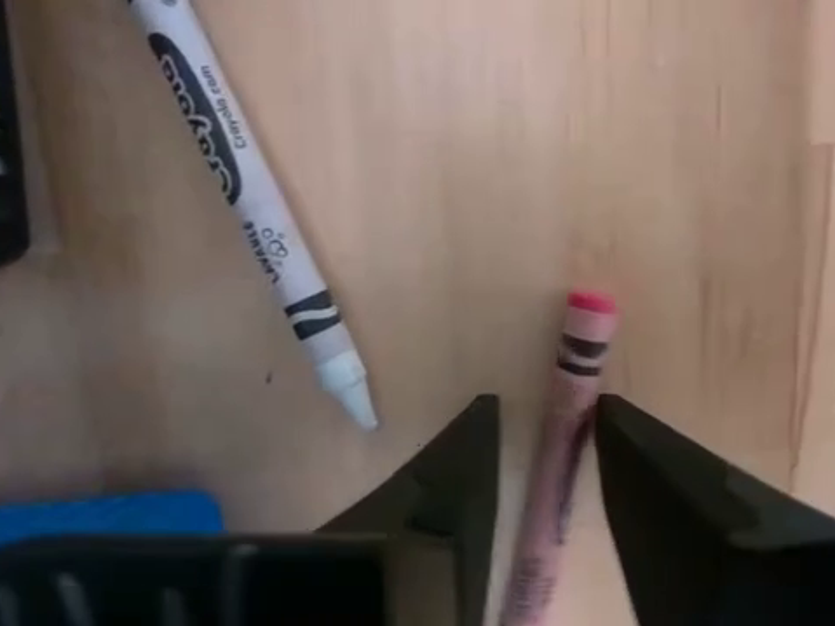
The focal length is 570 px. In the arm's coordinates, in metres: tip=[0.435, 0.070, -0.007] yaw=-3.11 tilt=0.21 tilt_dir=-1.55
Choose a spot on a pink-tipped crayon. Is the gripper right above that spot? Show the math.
Pink-tipped crayon: pixel (591, 314)
Spot straight below the gripper: (553, 414)
Gap right in the image ≈ 0.006 m
Gap up in the image ≈ 0.020 m
Image right, in the arm's axes = (cos(yaw), sin(yaw)) = (cos(-3.11), sin(-3.11)) = (-1.000, -0.032)
Image up, in the arm's axes = (-sin(yaw), cos(yaw)) = (0.032, -1.000)
Move = gap right × image right + gap up × image up = 0.006 × (-1.000, -0.032) + 0.020 × (0.032, -1.000) = (-0.005, -0.020) m
Goal = tip + move = (0.435, 0.070) + (-0.005, -0.020) = (0.430, 0.050) m
Distance to move = √((-0.005)² + (-0.020)²) = 0.021 m
Lined up (within 0.02 m)? 0.021 ≥ 0.02, so no
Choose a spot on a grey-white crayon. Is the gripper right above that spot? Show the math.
Grey-white crayon: pixel (176, 35)
Spot straight below the gripper: (553, 414)
Gap right in the image ≈ -0.063 m
Gap up in the image ≈ 0.066 m
Image right, in the arm's axes = (cos(yaw), sin(yaw)) = (cos(-3.11), sin(-3.11)) = (-1.000, -0.032)
Image up, in the arm's axes = (-sin(yaw), cos(yaw)) = (0.032, -1.000)
Move = gap right × image right + gap up × image up = -0.063 × (-1.000, -0.032) + 0.066 × (0.032, -1.000) = (0.065, -0.064) m
Goal = tip + move = (0.435, 0.070) + (0.065, -0.064) = (0.500, 0.006) m
Distance to move = √(0.065² + (-0.064)²) = 0.091 m
Lined up (within 0.02 m)? 0.091 ≥ 0.02, so no
